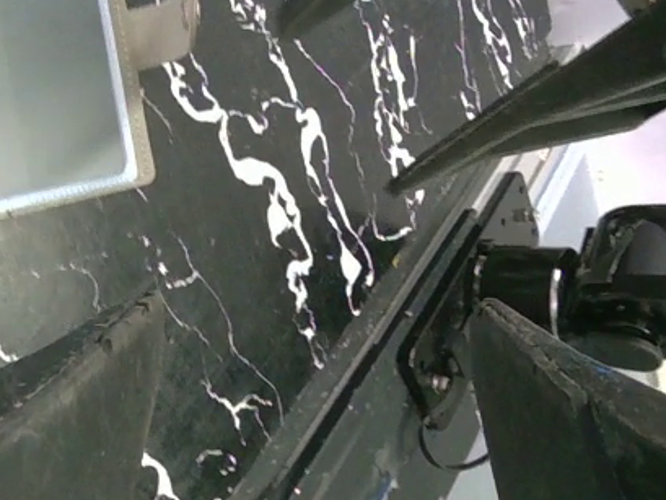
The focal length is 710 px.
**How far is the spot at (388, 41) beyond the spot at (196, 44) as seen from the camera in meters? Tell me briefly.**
The spot at (388, 41) sits 0.11 meters further back.

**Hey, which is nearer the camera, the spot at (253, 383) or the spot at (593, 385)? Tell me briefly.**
I'd say the spot at (593, 385).

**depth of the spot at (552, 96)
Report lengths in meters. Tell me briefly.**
I'd estimate 0.16 meters.

